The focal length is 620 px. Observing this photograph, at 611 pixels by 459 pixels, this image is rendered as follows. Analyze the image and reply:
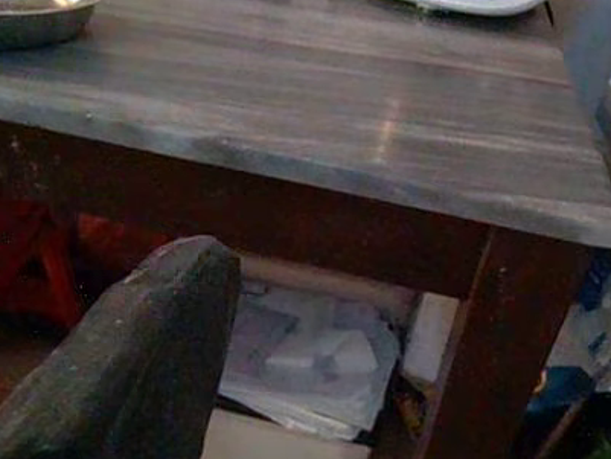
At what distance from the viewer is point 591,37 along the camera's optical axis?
875 millimetres

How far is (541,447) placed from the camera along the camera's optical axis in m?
0.91

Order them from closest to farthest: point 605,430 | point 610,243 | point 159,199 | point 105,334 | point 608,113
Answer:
point 105,334 < point 610,243 < point 159,199 < point 608,113 < point 605,430

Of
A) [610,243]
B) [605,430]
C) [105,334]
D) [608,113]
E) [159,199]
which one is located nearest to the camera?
[105,334]

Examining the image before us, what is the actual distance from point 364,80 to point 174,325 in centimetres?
39.9

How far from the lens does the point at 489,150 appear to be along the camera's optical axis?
1.195ft

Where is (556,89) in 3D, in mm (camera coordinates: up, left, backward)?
(117, -209, -487)

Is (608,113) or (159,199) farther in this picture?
(608,113)

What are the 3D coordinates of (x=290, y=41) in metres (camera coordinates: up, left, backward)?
(0.156, 0.012, -0.510)

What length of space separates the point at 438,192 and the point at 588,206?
0.270 feet

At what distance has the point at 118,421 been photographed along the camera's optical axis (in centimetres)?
6.3

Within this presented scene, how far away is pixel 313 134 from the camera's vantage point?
358mm

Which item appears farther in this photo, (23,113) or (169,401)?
(23,113)

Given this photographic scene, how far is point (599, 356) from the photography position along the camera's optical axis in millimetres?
699

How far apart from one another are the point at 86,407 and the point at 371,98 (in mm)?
378

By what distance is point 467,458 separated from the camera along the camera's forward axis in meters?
0.45

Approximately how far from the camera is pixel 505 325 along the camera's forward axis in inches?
14.70

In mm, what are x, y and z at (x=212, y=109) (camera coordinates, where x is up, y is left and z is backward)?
(73, 55, -376)

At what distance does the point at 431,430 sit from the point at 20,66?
1.232 ft

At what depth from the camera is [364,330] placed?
0.88 m

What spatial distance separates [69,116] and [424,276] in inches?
8.92

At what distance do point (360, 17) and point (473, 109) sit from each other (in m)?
0.23

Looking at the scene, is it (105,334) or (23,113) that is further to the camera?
(23,113)
